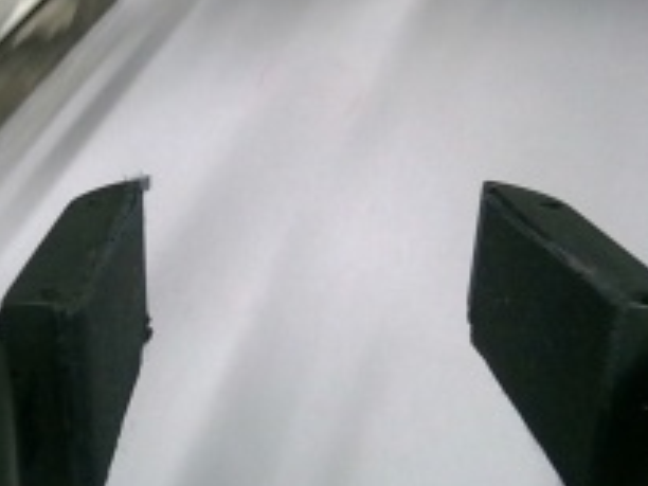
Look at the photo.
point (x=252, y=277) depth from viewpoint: 21.8 cm
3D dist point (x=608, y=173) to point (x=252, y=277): 14.0 cm
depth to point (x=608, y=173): 26.4 cm
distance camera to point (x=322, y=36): 29.0 cm
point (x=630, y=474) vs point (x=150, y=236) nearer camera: point (x=630, y=474)
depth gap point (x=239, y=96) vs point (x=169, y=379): 6.9 cm
